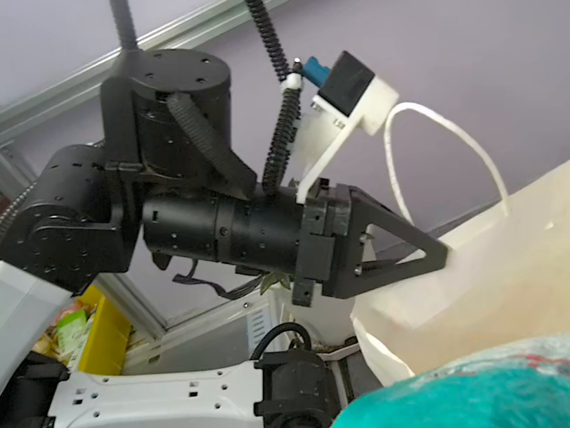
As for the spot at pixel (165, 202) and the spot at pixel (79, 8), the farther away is the spot at pixel (79, 8).
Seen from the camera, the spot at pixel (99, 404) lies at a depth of 44.8 cm.
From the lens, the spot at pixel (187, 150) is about 28.4 cm away.
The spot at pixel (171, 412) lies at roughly 44.4 cm from the camera.
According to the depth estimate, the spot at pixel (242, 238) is 31.6 cm from the camera.
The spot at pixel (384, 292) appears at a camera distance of 33.5 cm.
